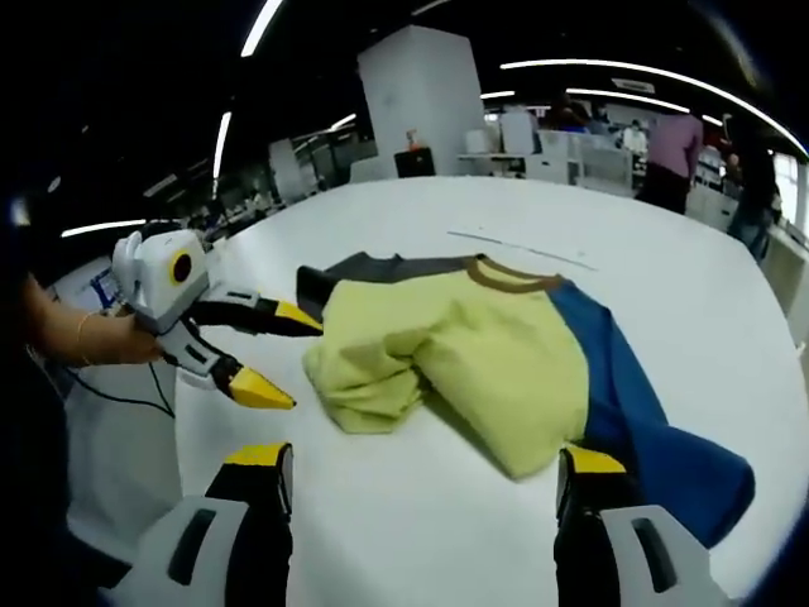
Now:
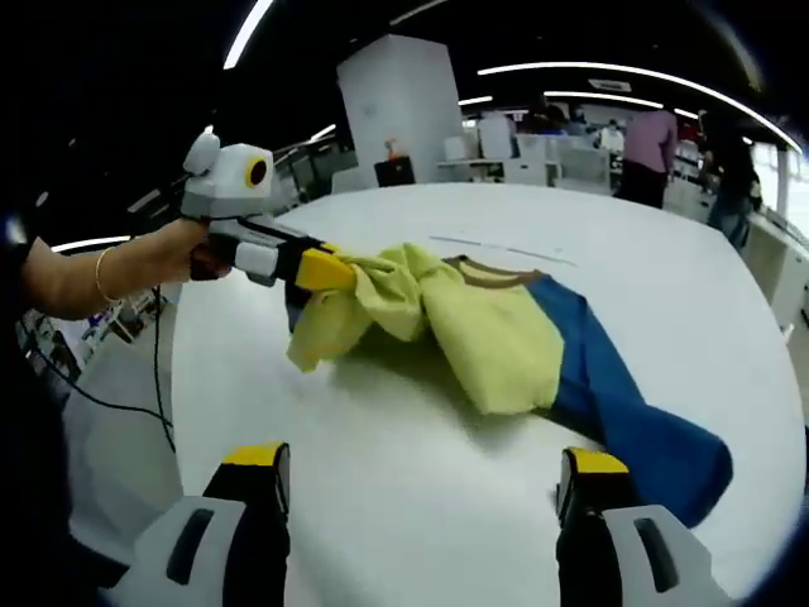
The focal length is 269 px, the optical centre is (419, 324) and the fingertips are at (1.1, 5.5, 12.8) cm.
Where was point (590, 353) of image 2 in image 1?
[617, 370]
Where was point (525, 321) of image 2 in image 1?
[545, 332]
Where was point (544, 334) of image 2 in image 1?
[565, 346]
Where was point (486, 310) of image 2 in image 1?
[504, 318]
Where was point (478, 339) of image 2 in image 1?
[496, 350]
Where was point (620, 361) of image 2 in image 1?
[645, 379]
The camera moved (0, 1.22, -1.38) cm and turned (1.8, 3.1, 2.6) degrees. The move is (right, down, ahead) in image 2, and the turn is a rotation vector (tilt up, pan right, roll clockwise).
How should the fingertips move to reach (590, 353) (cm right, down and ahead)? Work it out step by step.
Match in image 1: (617, 370)
Lens distortion: too large to triangulate
Estimated depth: about 20.9 cm
Right of the camera: about 15.7 cm
Down from the camera: about 2.6 cm
From the fingertips = (right, down, depth) - fingertips = (15.7, 2.6, 20.9) - (1.1, 5.5, 12.8) = (14.6, -2.9, 8.1) cm
Between the fingers? no
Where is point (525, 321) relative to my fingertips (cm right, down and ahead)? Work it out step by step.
Match in image 1: (545, 332)
Lens distortion: small
With the camera's turn undone = (545, 332) rotated by (-1.8, -3.1, -2.6) degrees = (528, 335)
Shift in y = 335 - 321 = 14 px
Pixels from centre = 335 - 324 = 11 px
Depth = (focal length * move down - pixels from centre * move ahead) / shift = (269 * 1.22 - 11 * (-1.38)) / 14 = (328.18 - (-15.18)) / 14 = 343.36 / 14 = 24.5 cm
Right of the camera: about 10.2 cm
Down from the camera: about -0.3 cm
From the fingertips = (right, down, depth) - fingertips = (10.2, -0.3, 24.5) - (1.1, 5.5, 12.8) = (9.1, -5.8, 11.7) cm
Between the fingers? no
